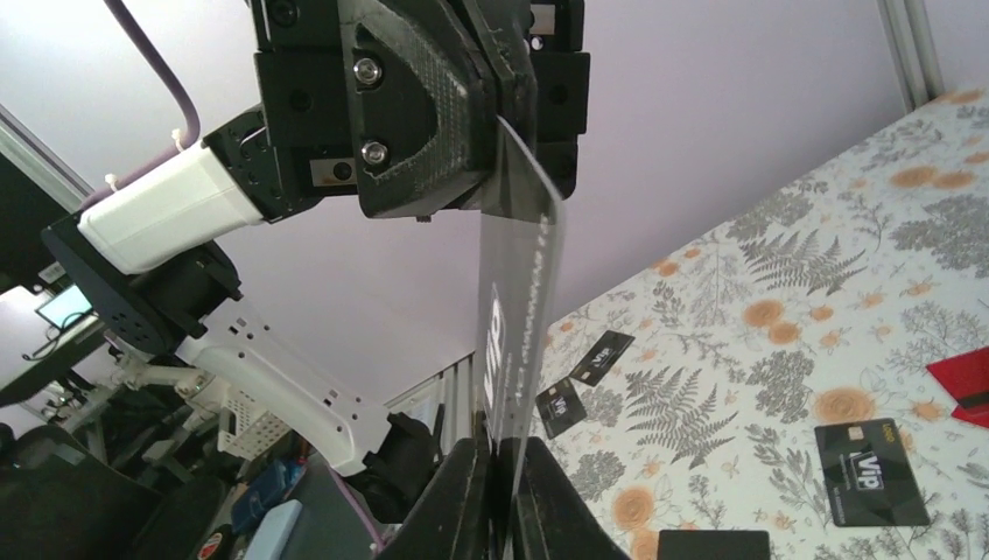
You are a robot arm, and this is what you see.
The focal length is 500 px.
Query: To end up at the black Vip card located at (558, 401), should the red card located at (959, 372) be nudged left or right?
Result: Left
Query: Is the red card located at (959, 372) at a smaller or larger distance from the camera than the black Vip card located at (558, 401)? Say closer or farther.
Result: Closer
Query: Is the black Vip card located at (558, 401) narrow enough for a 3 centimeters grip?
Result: No
